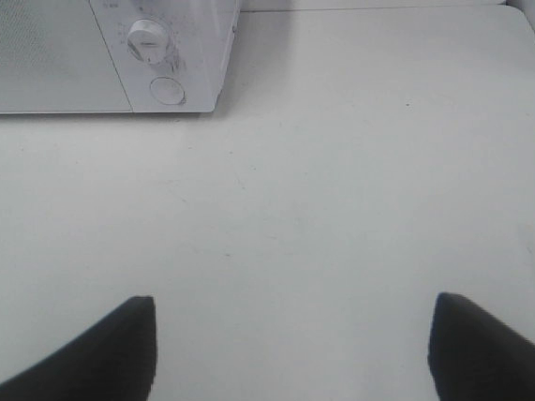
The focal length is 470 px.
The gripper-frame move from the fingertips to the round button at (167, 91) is 5.0 in to the left, 0.3 in up and 16.3 in forward.
